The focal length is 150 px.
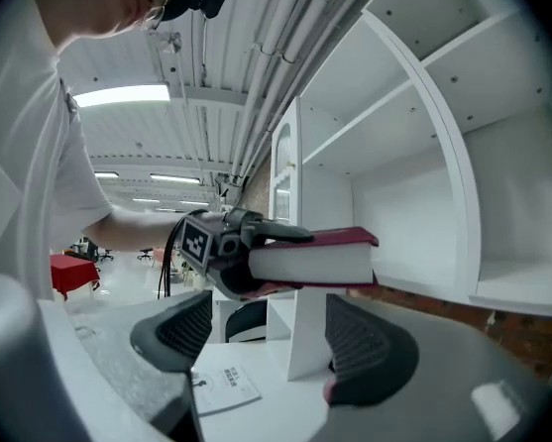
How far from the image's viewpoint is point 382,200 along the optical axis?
1.502ft

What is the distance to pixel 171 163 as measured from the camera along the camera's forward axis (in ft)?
9.588

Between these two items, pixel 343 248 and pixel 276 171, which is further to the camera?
pixel 276 171

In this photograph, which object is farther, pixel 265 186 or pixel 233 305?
pixel 265 186

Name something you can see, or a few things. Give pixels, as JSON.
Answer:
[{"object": "printed paper sheet", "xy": [225, 387]}]

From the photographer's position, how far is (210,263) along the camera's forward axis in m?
0.187

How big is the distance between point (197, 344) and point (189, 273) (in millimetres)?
4318

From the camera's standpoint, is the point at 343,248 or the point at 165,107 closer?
the point at 343,248

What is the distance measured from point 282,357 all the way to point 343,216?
0.695 m

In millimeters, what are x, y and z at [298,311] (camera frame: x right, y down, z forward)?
(80, 303, 456)

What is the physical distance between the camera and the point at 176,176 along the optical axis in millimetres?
3193

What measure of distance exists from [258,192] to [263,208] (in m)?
0.500

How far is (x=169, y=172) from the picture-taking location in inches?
131.56

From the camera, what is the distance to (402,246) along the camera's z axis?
0.377 meters

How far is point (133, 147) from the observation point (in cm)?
223.2

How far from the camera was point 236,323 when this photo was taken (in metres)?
0.678

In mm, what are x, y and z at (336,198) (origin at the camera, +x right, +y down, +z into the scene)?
(229, -84, 549)

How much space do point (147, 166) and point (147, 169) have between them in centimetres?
27.7
